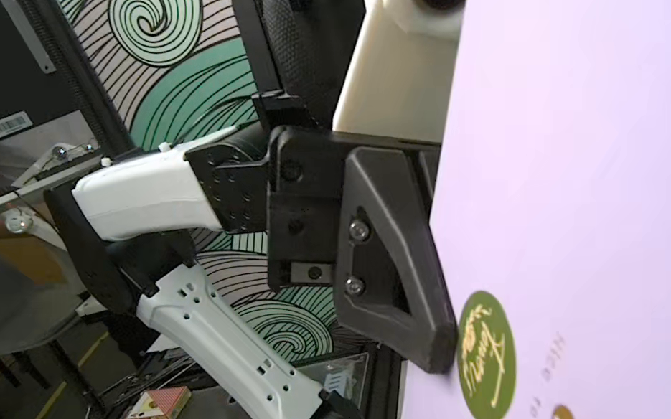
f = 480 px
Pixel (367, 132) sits 194 millimeters from the camera.
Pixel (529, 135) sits 85 millimeters from the camera.
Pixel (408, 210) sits 153 millimeters from the camera.
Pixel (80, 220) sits 447 millimeters from the camera.
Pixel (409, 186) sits 162 millimeters from the camera.
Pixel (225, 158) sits 298 millimeters from the camera.
